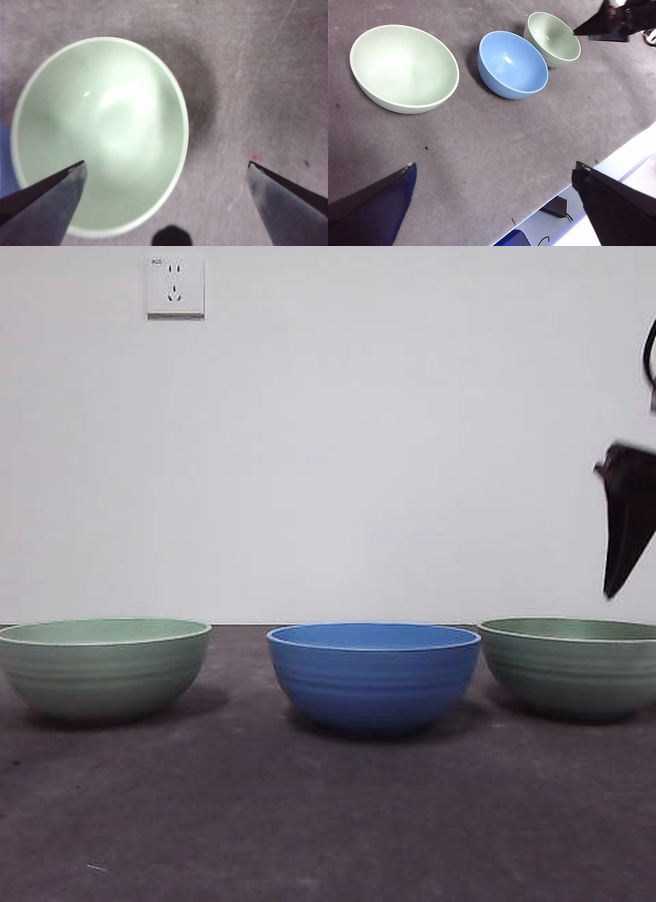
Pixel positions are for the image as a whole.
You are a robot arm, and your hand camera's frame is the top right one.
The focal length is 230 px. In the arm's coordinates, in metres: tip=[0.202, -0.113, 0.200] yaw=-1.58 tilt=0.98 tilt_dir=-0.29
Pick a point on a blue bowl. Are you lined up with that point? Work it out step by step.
Blue bowl: at (512, 64)
Spot straight below the gripper: (435, 225)
Error right in the picture ≈ 0.110 m
Error up in the picture ≈ 0.301 m
Picture right, in the arm's axes = (cos(yaw), sin(yaw)) = (cos(-1.58), sin(-1.58)) = (-0.009, -1.000)
Picture up, in the arm's axes = (-sin(yaw), cos(yaw)) = (1.000, -0.009)
Move = error right × picture right + error up × picture up = 0.110 × (-0.009, -1.000) + 0.301 × (1.000, -0.009) = (0.300, -0.113) m
New position = tip + move = (0.202, -0.113) + (0.300, -0.113) = (0.502, -0.226) m
Distance to move = √(0.300² + (-0.113)²) = 0.321 m
Lined up (within 0.02 m)? 0.321 ≥ 0.02, so no
